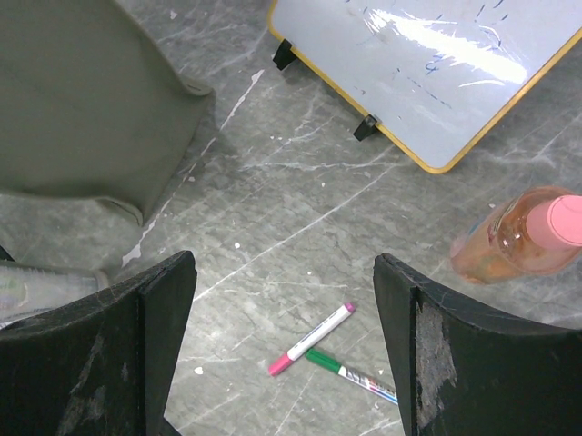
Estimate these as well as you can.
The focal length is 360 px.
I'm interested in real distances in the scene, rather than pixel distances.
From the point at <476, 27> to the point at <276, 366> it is 405 mm.
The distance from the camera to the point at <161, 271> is 113 mm.
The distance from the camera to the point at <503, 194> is 394 mm.
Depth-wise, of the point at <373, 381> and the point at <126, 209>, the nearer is the point at <373, 381>.
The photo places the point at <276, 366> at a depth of 406 mm.
